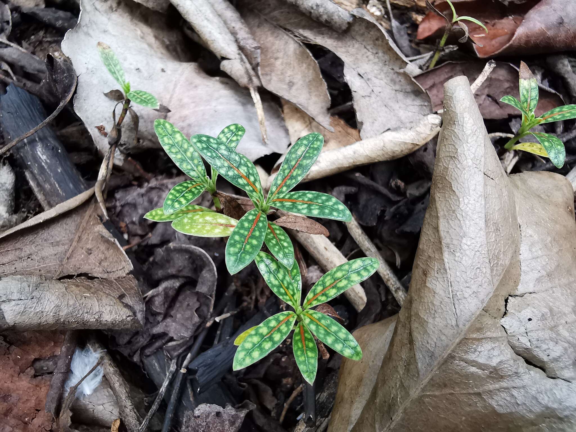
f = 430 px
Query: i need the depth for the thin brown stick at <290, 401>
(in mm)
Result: Approximately 157 mm.
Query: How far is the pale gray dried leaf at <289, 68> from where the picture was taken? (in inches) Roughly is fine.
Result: Approximately 7 in.
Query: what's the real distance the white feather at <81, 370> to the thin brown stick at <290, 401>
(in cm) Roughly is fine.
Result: Approximately 8 cm.
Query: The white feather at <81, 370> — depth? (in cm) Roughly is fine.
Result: Approximately 16 cm.
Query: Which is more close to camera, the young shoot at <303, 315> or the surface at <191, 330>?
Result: The young shoot at <303, 315>.
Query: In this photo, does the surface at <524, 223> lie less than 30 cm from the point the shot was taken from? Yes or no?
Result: Yes.
